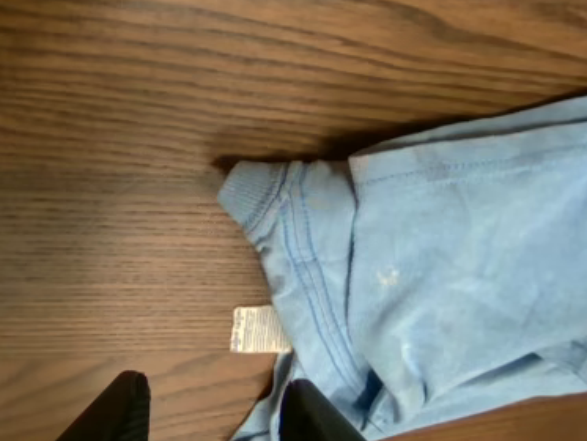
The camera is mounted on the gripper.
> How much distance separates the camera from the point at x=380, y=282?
Roughly 21.3 cm.
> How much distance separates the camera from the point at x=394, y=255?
Roughly 20.8 cm.
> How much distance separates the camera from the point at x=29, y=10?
Roughly 14.4 cm.
